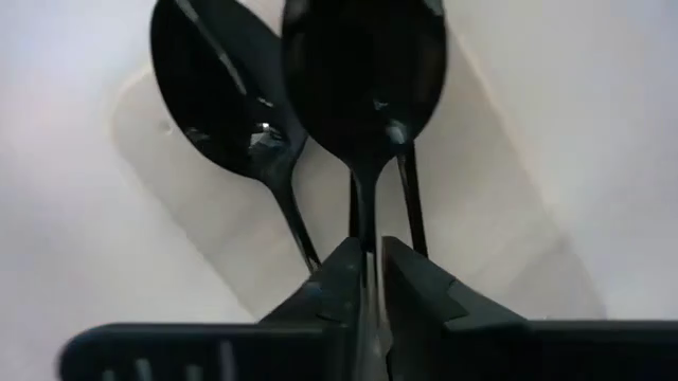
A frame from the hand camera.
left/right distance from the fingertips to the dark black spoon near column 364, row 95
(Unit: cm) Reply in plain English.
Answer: The arm's lateral step to align the jaws with the dark black spoon near column 364, row 95 is 0.4 centimetres left.
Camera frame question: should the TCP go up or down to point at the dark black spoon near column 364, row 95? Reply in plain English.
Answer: The gripper, to aim squarely at the dark black spoon near column 364, row 95, must move in the image up.
